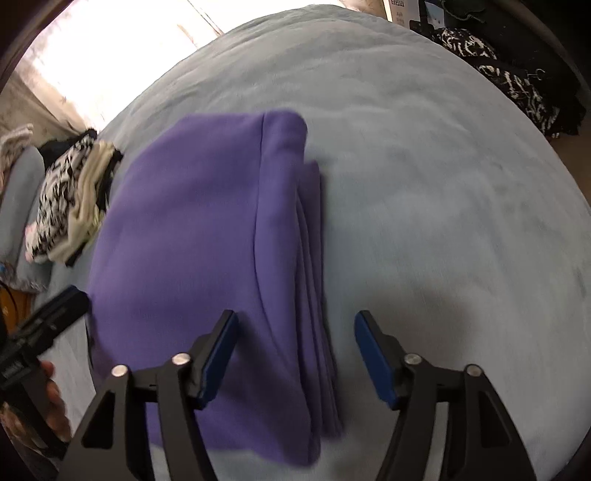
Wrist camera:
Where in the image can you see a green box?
Green box not found.

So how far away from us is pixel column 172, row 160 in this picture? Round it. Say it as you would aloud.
Sixteen centimetres.

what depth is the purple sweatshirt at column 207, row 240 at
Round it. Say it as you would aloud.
Fourteen centimetres.

